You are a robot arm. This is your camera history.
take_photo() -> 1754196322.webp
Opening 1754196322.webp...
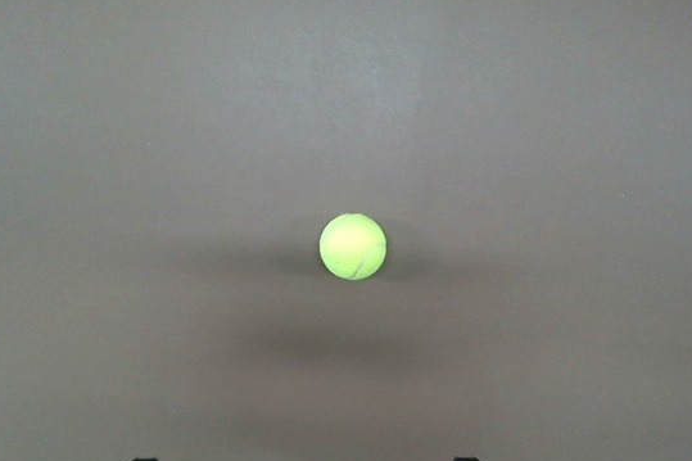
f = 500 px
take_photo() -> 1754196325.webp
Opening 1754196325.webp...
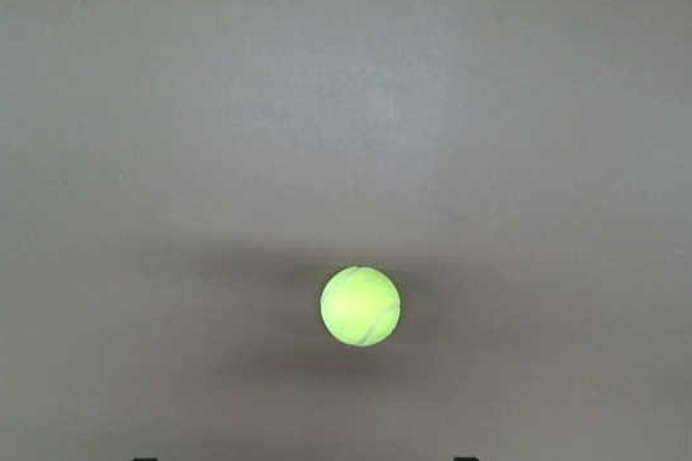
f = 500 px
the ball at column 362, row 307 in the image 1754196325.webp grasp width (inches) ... 2.6
